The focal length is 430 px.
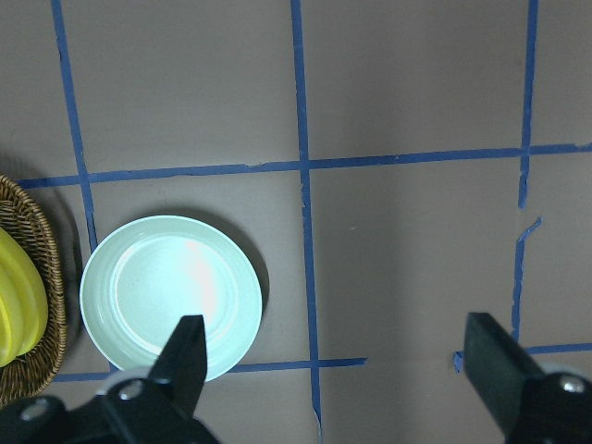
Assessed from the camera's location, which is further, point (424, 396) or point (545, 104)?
point (424, 396)

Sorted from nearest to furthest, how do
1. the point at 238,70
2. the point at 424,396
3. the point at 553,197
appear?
the point at 238,70 → the point at 553,197 → the point at 424,396

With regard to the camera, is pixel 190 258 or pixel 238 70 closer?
pixel 238 70

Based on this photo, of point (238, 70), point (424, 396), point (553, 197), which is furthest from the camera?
point (424, 396)

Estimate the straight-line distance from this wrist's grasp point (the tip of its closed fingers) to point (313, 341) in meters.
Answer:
0.361

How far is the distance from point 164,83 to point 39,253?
0.738 feet

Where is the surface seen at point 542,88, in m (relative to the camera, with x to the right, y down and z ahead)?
(0.250, -0.138, 0.450)

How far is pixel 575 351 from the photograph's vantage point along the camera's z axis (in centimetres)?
51.4

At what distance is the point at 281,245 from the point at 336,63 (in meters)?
0.201

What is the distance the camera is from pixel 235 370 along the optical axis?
0.512m

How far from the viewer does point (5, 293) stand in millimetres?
410

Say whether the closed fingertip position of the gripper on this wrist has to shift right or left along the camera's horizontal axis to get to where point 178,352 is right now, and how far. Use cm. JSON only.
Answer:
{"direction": "left", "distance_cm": 4.6}

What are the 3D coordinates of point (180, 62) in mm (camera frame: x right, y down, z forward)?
(-125, -161, 440)

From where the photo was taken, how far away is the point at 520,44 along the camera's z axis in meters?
0.441

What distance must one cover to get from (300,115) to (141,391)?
1.263 ft

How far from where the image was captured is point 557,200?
0.475 metres

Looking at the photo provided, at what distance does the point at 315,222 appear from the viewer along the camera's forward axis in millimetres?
476

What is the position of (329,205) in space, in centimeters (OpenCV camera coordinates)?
(2.9, -1.6, 47.2)

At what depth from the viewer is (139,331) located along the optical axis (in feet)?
1.614

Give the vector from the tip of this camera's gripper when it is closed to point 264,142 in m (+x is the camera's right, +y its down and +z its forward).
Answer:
(-0.053, -0.121, 0.298)

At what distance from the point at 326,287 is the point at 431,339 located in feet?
0.462

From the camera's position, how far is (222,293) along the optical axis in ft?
1.592

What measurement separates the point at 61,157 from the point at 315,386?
384 mm

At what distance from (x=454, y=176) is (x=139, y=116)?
0.340m

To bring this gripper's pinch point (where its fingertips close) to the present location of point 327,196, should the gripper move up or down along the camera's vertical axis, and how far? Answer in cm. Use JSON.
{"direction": "up", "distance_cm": 6.5}

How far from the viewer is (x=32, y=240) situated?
46.0cm
